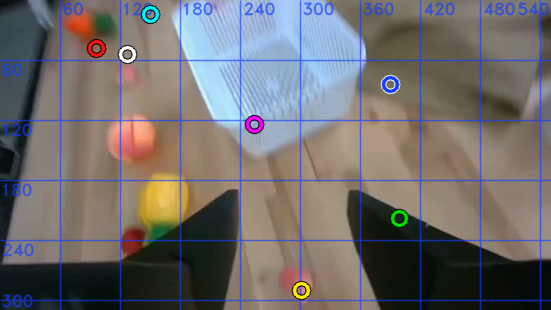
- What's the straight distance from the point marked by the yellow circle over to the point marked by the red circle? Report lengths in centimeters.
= 48.3
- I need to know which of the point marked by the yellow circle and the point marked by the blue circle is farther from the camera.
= point marked by the blue circle
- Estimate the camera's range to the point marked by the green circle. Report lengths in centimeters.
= 8.1
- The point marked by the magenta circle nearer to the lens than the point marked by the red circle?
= Yep
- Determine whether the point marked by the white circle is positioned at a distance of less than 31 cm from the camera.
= Nope
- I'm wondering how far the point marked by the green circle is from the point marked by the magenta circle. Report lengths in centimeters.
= 17.5
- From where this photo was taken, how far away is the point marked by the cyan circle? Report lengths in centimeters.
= 47.5
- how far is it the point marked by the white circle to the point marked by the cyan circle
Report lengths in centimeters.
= 9.3
